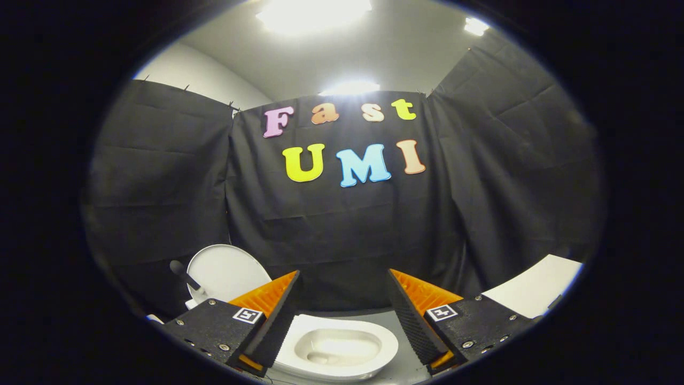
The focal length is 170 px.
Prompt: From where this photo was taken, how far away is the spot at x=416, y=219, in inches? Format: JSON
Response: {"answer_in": 46.8}

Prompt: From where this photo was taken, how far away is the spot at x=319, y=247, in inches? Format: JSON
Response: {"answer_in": 45.9}

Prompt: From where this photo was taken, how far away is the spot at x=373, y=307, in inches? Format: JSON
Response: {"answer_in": 42.8}

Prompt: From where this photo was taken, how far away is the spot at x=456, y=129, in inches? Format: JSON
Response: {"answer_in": 41.0}

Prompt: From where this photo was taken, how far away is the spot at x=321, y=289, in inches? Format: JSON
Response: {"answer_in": 44.0}

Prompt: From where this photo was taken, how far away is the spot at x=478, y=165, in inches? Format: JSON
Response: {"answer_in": 34.3}

